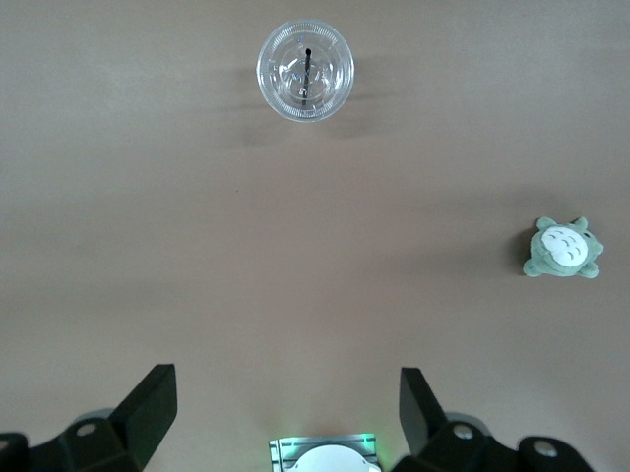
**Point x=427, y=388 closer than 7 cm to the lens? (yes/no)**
No.

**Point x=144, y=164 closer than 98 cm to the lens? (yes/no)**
Yes.

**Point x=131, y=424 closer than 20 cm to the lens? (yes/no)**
Yes.

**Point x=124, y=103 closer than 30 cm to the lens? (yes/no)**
No.

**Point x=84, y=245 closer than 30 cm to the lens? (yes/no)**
No.

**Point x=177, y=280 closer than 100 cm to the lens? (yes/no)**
Yes.

